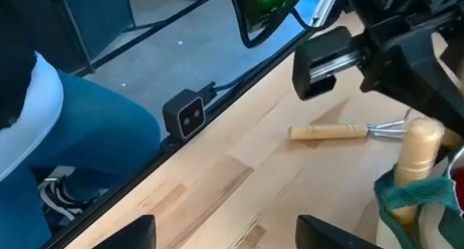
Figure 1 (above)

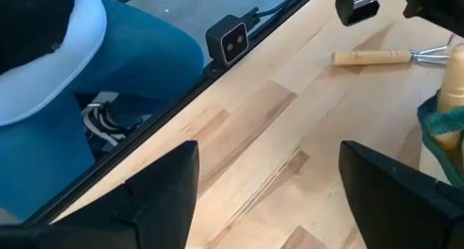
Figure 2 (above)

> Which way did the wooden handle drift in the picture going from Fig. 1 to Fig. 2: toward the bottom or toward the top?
toward the top
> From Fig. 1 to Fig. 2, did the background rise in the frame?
yes
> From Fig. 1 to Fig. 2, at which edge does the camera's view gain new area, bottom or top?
bottom
